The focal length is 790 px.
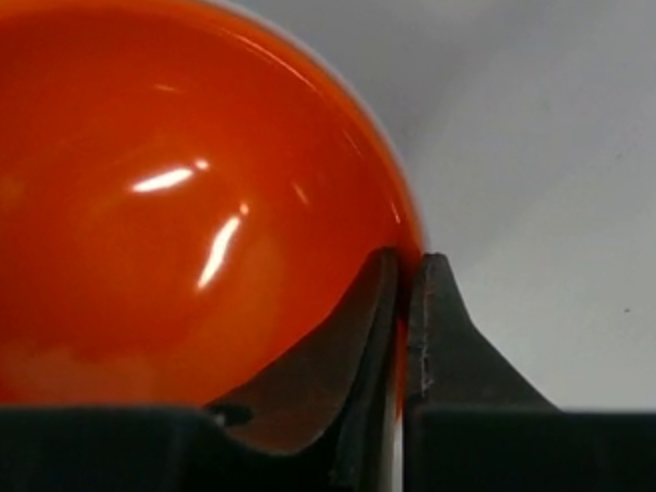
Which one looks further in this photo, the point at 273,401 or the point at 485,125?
the point at 485,125

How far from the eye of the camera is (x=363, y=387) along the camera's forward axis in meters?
0.087

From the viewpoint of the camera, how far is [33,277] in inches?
7.83

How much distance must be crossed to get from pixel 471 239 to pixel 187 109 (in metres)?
0.096

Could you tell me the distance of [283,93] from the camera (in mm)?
181

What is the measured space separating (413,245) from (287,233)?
2.35 inches

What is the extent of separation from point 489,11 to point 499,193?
5.6cm

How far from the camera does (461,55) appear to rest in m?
0.231

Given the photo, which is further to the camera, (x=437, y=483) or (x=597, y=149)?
(x=597, y=149)

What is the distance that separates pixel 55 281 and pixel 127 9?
72 mm

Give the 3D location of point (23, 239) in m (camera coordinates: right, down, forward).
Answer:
(-0.071, -0.002, 0.197)

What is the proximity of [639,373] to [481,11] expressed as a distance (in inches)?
5.05

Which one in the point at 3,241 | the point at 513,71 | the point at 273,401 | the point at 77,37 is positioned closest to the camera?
the point at 273,401

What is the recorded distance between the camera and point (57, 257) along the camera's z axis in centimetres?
20.1

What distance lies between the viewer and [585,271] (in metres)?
0.245

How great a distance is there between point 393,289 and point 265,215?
0.086m

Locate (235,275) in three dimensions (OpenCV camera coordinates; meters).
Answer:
(-0.023, 0.007, 0.209)

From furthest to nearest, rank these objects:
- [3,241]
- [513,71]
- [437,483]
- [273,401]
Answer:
[513,71]
[3,241]
[273,401]
[437,483]

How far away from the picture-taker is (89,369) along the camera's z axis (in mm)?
204

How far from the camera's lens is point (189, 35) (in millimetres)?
171

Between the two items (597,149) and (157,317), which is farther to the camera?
(597,149)

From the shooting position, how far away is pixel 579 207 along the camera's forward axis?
0.241 meters

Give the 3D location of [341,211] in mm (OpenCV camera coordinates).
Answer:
(3, -8, 183)
